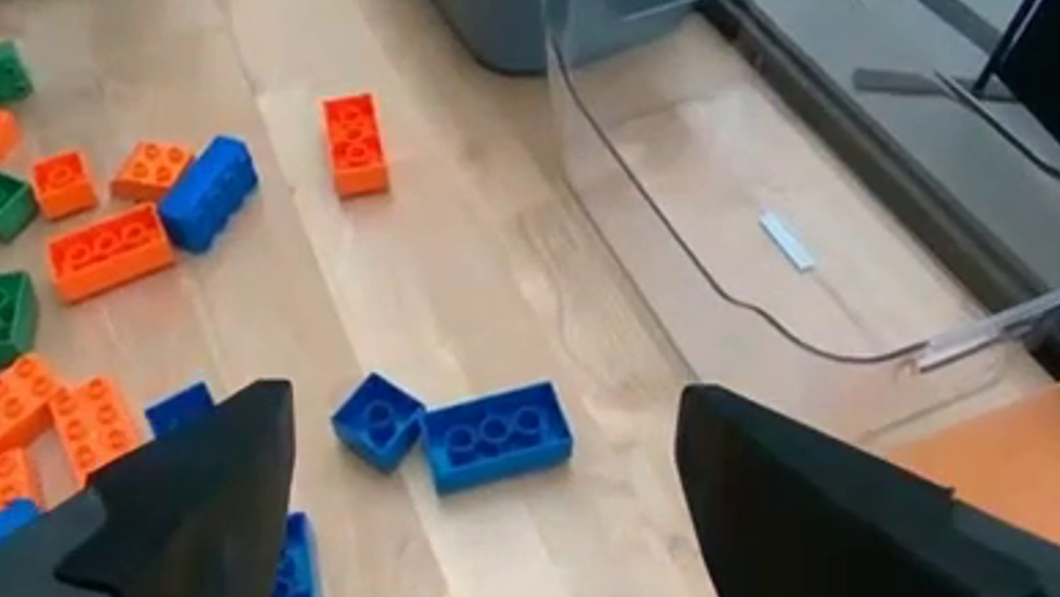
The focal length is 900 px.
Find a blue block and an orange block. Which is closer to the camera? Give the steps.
Blue block: at (497, 434), depth: about 41.0 cm
Orange block: at (108, 253), depth: about 48.6 cm
Comparison: 41.0 < 48.6
Closer to the camera: blue block
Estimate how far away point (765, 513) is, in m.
0.086
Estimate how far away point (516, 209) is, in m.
0.508
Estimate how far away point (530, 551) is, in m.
0.388
